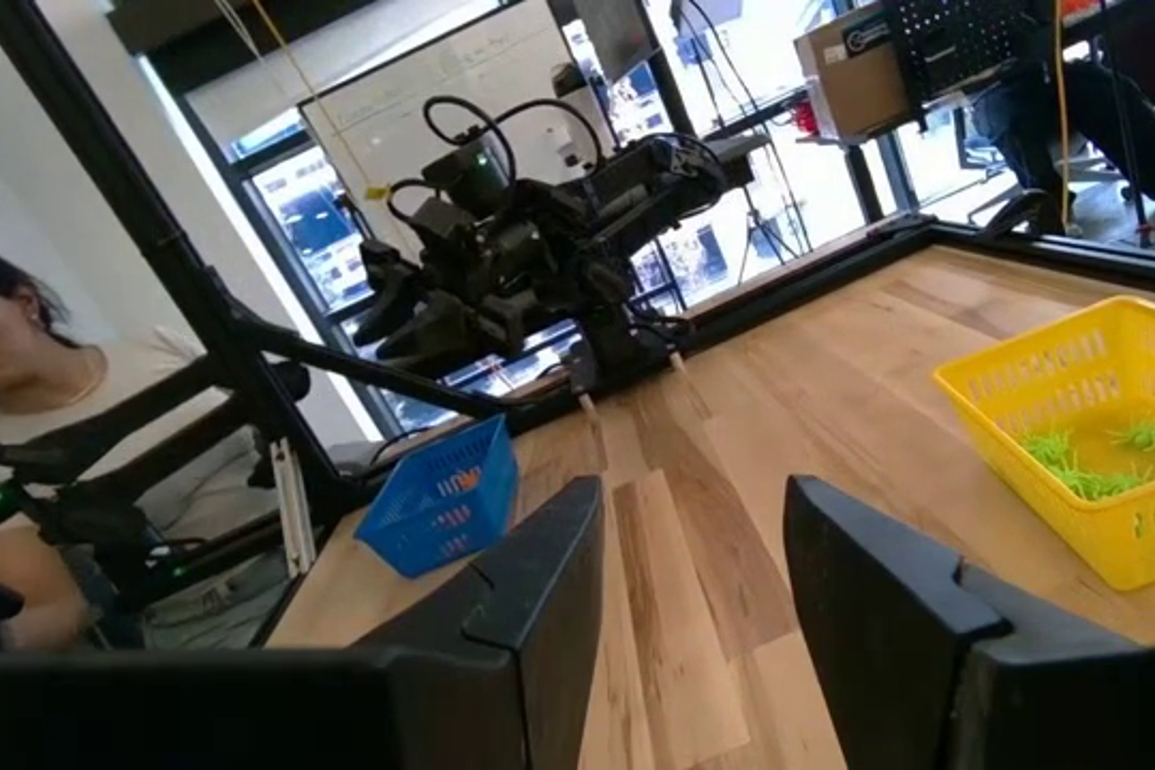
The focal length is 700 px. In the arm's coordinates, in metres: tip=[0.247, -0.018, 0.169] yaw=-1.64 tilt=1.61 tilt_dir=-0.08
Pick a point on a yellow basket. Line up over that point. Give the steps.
Yellow basket: at (1130, 362)
Spot straight below the gripper: below the picture
Offset right in the picture ≈ 0.211 m
Offset up in the picture ≈ 0.261 m
Picture right, in the arm's axes = (cos(yaw), sin(yaw)) = (cos(-1.64), sin(-1.64)) = (-0.069, -0.998)
Picture up, in the arm's axes = (-sin(yaw), cos(yaw)) = (0.998, -0.069)
Move = offset right · picture right + offset up · picture up = 0.211 · (-0.069, -0.998) + 0.261 · (0.998, -0.069) = (0.246, -0.229) m
Goal = tip + move = (0.247, -0.018) + (0.246, -0.229) = (0.493, -0.247) m
Length of the move = √(0.246² + (-0.229)²) = 0.336 m
Lined up before moving (within 0.02 m)? 0.336 ≥ 0.02, so no
